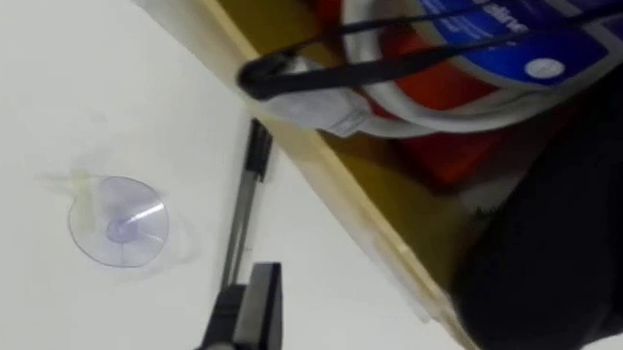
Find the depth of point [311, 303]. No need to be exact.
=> about 34 centimeters
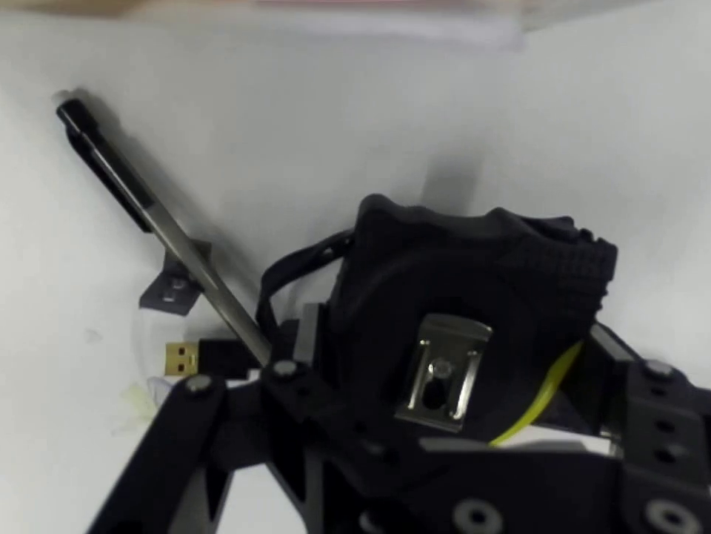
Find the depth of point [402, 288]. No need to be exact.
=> about 14 centimeters
